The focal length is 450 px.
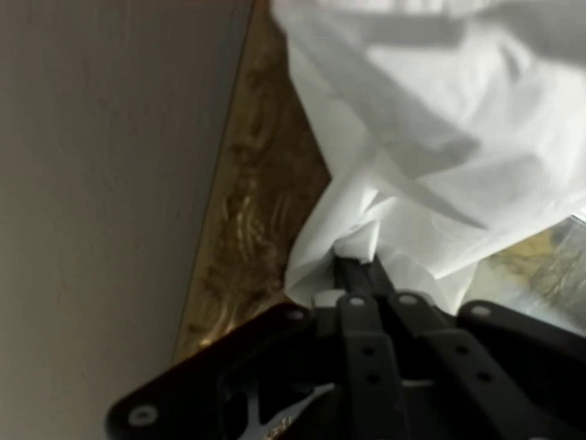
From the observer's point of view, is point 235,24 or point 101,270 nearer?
point 235,24

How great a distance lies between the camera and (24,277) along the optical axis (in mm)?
179

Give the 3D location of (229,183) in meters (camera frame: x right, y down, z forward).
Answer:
(-0.024, -0.014, 0.169)

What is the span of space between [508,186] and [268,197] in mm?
88

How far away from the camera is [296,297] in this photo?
17.2 cm

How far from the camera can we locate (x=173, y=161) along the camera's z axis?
0.165 meters

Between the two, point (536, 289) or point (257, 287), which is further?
point (536, 289)

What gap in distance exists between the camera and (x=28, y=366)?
201 millimetres

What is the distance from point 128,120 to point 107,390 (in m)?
0.137

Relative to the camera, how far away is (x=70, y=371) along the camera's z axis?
8.15 inches

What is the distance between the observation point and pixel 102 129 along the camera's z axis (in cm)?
15.6

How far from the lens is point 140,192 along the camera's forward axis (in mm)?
170

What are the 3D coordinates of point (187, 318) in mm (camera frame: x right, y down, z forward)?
(-47, 44, 198)

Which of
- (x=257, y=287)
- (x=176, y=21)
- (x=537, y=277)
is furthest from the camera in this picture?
(x=537, y=277)

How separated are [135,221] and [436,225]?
11.6 centimetres

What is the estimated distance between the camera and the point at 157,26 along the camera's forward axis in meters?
0.143

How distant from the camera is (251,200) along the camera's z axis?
0.172 metres

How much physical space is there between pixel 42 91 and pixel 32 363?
4.96 inches

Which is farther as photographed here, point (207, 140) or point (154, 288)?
point (154, 288)

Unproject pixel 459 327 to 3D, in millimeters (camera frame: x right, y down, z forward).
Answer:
(44, 28, 119)

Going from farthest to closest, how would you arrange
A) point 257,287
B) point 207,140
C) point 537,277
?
point 537,277
point 257,287
point 207,140

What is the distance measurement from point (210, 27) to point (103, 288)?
11.4 cm

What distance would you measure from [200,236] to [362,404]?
0.382 feet
